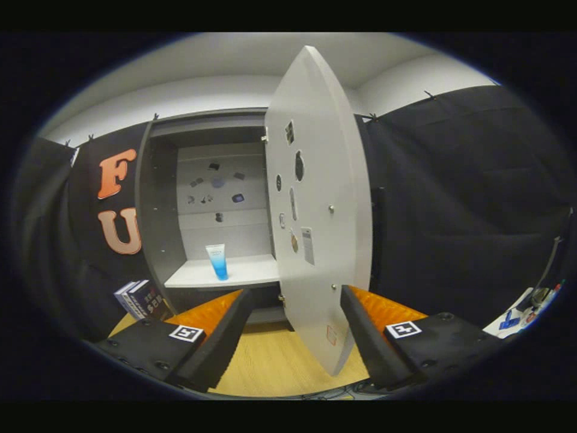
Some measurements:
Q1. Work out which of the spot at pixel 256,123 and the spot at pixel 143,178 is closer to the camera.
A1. The spot at pixel 143,178

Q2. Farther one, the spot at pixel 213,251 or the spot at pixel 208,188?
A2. The spot at pixel 208,188

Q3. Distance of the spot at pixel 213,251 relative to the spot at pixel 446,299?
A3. Roughly 1.204m

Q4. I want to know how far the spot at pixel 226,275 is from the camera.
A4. Roughly 0.535m

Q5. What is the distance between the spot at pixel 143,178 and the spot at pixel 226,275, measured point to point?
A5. Roughly 0.402m

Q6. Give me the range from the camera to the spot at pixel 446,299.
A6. Roughly 0.749m

